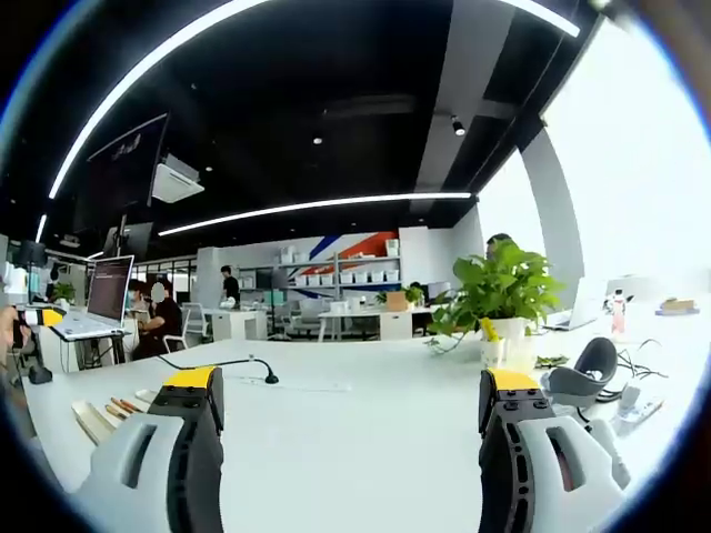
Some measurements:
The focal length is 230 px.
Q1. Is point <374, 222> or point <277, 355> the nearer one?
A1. point <277, 355>

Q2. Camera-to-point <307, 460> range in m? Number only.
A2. 0.23

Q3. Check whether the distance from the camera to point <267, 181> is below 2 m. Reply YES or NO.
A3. NO

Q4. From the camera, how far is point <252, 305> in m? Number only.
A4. 4.37

